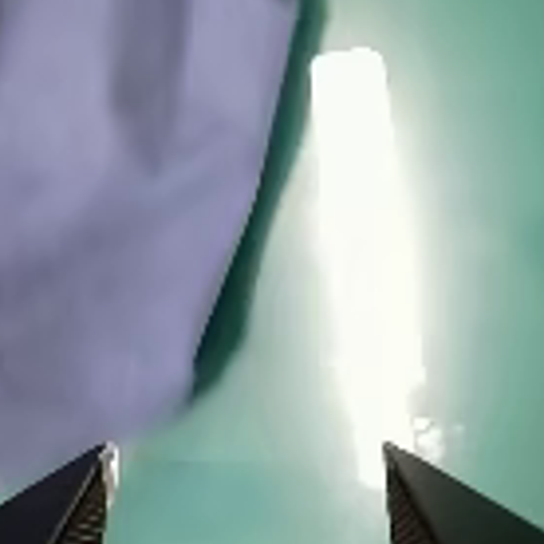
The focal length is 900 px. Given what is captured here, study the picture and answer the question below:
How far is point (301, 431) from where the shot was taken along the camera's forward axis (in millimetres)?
320

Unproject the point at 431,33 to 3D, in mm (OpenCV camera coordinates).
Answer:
(47, -71, 280)

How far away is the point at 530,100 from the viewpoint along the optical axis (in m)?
0.273

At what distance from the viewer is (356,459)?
31.3cm

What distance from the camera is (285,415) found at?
32.1cm

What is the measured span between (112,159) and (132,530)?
0.152 metres

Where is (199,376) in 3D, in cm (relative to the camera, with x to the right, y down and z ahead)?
(-2.7, 3.9, 33.3)

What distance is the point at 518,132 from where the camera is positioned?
275 mm

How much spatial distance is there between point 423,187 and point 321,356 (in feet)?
0.221

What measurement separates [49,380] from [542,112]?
0.641ft

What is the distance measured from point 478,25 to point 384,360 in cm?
10.8

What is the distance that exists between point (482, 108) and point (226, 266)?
0.316 feet

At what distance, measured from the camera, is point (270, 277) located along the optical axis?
0.314 m

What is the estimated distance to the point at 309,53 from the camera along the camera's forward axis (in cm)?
29.5

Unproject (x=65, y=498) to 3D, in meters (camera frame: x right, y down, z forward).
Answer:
(-0.032, 0.035, 0.136)

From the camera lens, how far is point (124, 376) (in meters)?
0.330

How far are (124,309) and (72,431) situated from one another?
5.6 centimetres

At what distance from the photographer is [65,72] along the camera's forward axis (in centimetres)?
30.4
